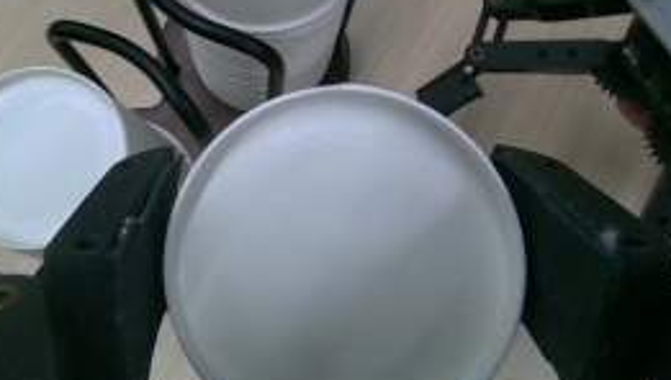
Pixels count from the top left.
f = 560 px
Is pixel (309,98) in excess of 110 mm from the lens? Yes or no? No
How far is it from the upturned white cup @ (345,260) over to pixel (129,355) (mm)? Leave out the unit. 33
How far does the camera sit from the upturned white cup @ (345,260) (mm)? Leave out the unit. 85
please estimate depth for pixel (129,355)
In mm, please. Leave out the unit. 74
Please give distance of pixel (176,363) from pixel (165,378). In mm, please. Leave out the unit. 9
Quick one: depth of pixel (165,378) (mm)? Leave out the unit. 281
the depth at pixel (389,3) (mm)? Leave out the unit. 331
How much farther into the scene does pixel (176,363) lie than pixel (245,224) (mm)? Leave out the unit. 199
